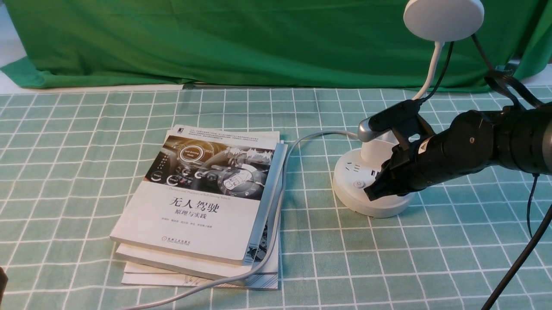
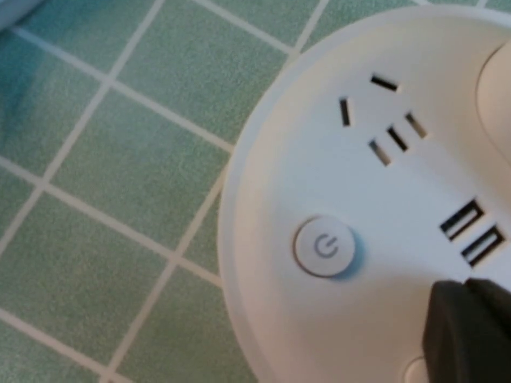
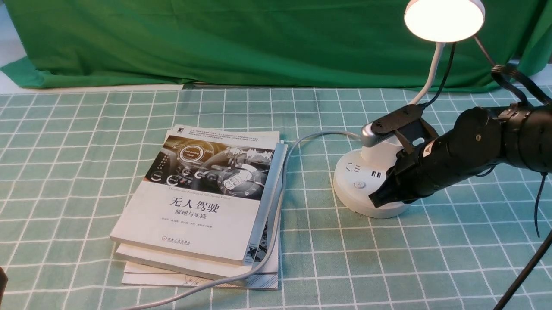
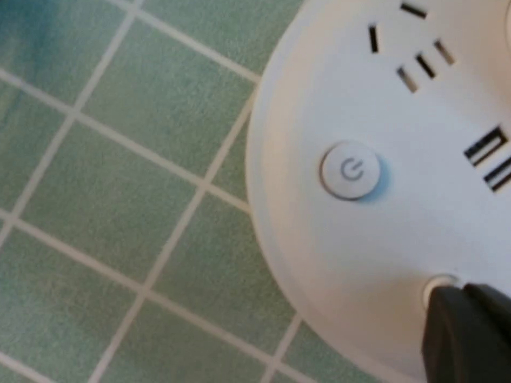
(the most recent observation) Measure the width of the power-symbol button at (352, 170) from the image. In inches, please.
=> 0.6in
